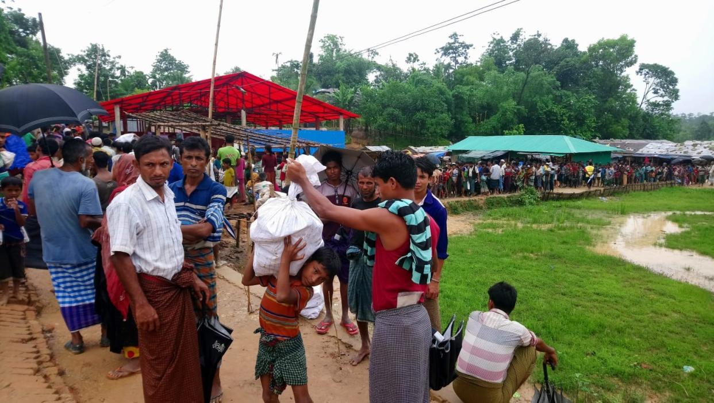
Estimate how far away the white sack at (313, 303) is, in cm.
458.2
